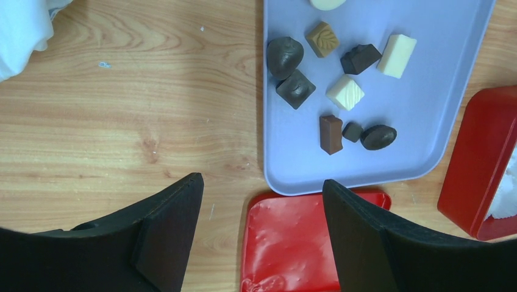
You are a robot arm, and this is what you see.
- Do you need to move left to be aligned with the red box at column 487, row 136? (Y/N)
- N.
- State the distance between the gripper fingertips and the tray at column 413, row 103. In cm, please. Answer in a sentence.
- Measured at the fingertips, my distance to the tray at column 413, row 103 is 22.5 cm.
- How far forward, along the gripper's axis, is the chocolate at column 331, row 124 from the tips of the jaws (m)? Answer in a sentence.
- In the pointing direction, the distance still to close between the jaws and the chocolate at column 331, row 124 is 0.100 m.
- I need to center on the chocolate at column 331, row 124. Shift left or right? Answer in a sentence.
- Relative to the end effector, the chocolate at column 331, row 124 falls on the right.
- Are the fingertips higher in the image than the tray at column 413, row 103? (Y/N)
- N.
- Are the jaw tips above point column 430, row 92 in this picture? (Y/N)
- N.
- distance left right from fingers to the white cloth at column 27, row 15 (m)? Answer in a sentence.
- Laterally, the white cloth at column 27, row 15 lies away from the gripper tips by 0.131 m left.
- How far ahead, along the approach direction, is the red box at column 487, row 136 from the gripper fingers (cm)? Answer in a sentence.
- The axial distance from the jaws to the red box at column 487, row 136 is 12.0 cm.
